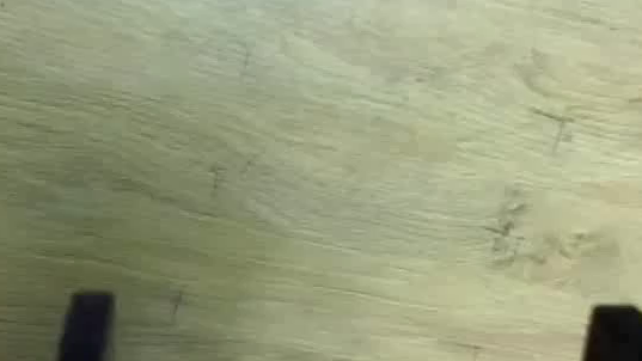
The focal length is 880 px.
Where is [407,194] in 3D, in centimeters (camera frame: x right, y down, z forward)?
(3.9, 0.7, 43.2)

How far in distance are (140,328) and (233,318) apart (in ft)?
0.153

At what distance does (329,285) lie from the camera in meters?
0.436

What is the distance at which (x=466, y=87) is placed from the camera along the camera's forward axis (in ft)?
1.394

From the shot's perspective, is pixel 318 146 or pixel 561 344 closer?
pixel 318 146

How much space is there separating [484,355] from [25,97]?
0.262 meters

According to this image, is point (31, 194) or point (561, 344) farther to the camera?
point (561, 344)

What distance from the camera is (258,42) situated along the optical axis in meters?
0.400

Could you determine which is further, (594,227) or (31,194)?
(594,227)

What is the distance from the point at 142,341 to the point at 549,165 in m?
0.212

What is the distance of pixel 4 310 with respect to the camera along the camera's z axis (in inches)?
15.99

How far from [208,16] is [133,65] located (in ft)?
0.130

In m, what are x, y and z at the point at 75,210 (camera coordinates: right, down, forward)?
(-0.115, 0.014, 0.402)

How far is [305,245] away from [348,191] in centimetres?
3.3

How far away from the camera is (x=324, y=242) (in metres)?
0.430

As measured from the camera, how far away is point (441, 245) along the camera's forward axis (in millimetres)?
443

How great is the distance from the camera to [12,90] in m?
0.383

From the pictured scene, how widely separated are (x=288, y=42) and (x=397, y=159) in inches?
3.00

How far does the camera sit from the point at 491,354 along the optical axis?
463 mm

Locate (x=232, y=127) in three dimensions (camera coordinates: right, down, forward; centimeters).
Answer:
(-4.1, -2.5, 40.7)

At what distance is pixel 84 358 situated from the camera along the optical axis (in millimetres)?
127
